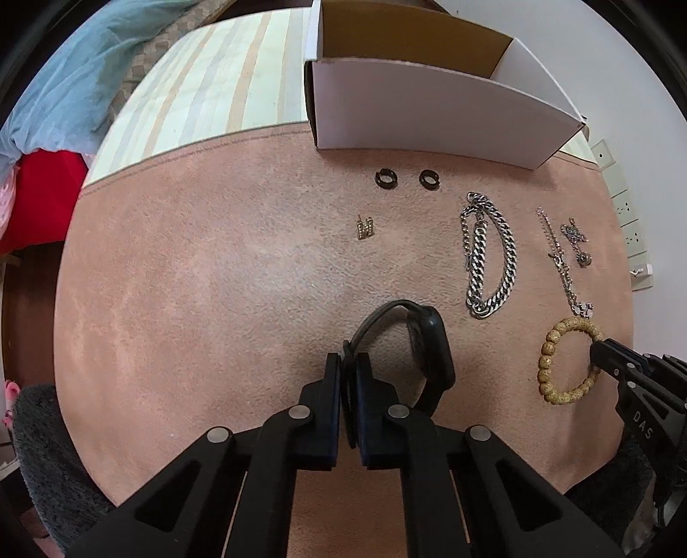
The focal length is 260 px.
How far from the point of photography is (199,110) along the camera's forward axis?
0.521 ft

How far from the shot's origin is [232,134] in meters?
0.154

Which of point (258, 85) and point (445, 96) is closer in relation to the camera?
point (445, 96)

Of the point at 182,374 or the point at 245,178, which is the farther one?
the point at 245,178

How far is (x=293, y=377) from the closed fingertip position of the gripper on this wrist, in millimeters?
28

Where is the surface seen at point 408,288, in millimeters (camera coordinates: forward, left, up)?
(141, -34, 2)

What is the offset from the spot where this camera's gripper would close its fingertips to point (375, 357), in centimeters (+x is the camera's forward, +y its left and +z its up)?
(0.3, -1.6, 0.1)

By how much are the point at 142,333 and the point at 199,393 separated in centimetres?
5.5

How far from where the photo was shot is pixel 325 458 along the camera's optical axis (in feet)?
0.213

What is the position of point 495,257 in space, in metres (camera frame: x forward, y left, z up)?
(0.146, -0.095, 0.021)

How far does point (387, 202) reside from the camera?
0.488ft

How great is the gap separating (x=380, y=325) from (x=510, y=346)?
0.086m

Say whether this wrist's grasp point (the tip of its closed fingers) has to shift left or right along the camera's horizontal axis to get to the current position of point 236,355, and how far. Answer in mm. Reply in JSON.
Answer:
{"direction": "left", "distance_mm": 59}

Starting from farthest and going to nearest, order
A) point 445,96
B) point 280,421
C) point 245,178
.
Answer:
point 245,178, point 445,96, point 280,421

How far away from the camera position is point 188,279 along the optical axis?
136mm

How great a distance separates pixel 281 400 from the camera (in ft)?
0.421

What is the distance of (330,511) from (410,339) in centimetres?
11.6

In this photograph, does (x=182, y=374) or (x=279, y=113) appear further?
(x=279, y=113)

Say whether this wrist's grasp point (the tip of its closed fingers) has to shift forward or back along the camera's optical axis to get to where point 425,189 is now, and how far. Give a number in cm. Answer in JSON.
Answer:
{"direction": "forward", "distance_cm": 2.1}

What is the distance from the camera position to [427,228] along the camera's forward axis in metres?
0.147

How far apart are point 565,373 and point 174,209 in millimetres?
297

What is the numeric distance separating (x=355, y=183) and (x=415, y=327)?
0.301 ft

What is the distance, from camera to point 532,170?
0.532 ft

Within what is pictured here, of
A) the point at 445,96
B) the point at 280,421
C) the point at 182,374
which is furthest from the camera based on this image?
the point at 182,374

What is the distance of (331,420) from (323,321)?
0.212 ft

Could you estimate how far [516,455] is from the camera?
5.3 cm

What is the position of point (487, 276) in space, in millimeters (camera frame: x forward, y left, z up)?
(144, -87, 9)
